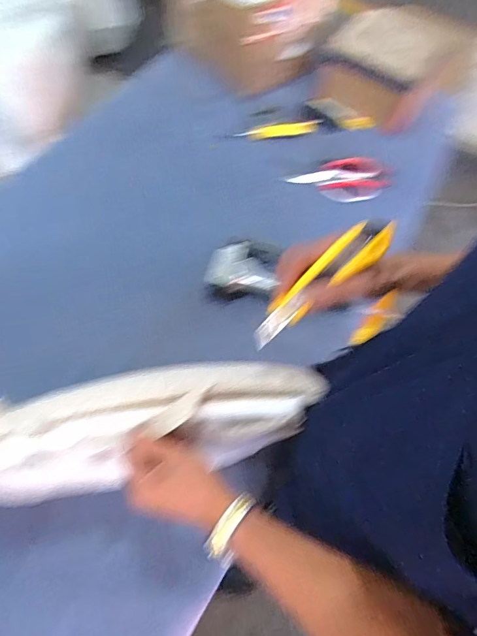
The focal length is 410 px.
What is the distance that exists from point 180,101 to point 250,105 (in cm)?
16.9

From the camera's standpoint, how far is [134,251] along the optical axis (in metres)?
0.835

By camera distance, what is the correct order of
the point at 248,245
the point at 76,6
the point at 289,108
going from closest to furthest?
the point at 248,245
the point at 289,108
the point at 76,6

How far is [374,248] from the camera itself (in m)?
0.388

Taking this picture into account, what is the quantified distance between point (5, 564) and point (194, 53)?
111.0cm

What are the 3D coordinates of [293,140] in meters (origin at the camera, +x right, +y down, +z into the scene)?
(0.123, -0.396, 0.911)

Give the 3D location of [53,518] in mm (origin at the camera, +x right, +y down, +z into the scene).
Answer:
(-246, 267, 542)

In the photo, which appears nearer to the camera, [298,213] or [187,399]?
[187,399]

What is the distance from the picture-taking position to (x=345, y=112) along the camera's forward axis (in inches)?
36.79

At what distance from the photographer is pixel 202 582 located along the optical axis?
53.3 cm

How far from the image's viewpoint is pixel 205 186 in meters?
0.884

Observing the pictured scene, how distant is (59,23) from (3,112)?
46.3 centimetres

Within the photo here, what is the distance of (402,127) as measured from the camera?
945 mm

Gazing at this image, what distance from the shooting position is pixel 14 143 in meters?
1.773

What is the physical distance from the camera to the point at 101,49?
6.800ft

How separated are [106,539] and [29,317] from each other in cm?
42.9

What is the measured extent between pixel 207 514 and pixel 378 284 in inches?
11.04

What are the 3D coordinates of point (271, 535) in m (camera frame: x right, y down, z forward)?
(0.030, 0.199, 0.373)

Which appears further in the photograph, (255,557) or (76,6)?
(76,6)

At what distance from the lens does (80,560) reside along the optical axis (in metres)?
0.527

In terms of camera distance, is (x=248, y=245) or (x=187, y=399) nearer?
(x=187, y=399)

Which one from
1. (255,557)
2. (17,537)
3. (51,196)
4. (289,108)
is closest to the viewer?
(255,557)

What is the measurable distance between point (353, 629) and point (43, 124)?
213.0cm
